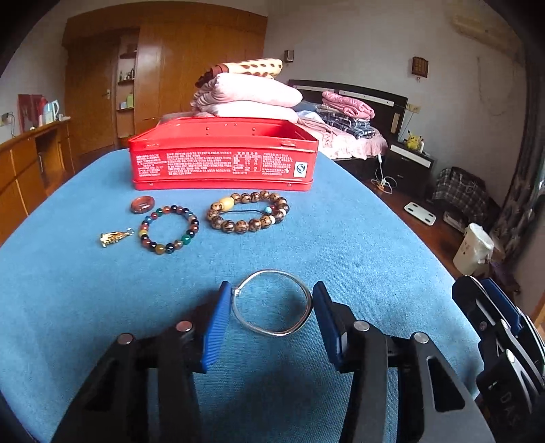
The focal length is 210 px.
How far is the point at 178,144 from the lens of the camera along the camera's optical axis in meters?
0.21

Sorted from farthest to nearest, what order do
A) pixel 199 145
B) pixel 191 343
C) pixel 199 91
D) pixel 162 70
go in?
pixel 162 70, pixel 199 91, pixel 199 145, pixel 191 343

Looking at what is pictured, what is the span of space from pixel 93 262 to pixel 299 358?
172mm

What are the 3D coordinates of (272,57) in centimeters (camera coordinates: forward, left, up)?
(277.8, 0.1, 313.0)

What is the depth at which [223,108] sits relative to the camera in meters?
1.02

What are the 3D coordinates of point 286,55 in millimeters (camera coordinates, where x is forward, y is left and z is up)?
(2511, -228, 2905)

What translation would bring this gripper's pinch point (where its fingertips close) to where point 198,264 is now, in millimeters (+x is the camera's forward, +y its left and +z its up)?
(15, 54, 11)

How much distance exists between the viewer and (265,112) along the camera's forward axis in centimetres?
116.2

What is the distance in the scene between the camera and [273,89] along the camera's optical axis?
3.594ft

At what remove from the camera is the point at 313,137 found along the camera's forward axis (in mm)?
256

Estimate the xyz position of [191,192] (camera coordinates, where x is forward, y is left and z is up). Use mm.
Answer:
(237, 97, 48)

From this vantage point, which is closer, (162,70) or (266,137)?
(266,137)

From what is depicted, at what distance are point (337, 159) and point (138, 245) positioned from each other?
60.50 inches

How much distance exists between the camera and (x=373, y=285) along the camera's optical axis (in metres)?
0.14

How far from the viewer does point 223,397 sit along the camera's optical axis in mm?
75

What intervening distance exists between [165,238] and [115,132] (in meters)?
3.84

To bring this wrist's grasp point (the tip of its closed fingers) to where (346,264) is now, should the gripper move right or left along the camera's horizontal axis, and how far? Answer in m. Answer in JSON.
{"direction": "right", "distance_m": 0.060}

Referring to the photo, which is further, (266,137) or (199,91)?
(199,91)

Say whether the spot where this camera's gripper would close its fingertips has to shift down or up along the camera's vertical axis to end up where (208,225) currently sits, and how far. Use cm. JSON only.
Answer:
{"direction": "up", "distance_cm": 4.1}

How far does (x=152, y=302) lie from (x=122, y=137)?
366.8 cm

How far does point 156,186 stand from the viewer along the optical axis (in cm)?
23.5

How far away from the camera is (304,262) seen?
6.27 inches

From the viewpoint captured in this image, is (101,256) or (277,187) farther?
(277,187)

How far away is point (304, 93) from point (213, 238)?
3.25 meters

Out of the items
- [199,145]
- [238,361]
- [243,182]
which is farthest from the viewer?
[243,182]

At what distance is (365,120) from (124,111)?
3359 millimetres

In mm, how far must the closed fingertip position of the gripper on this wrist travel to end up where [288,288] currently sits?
13
